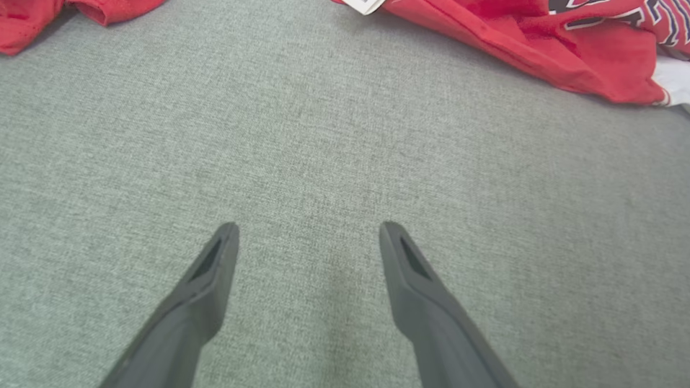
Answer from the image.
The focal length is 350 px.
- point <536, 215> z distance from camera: 18 cm.
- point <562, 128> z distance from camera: 22 cm.
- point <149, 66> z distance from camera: 18 cm.
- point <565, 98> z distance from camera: 24 cm.
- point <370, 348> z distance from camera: 13 cm.
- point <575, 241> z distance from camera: 18 cm.
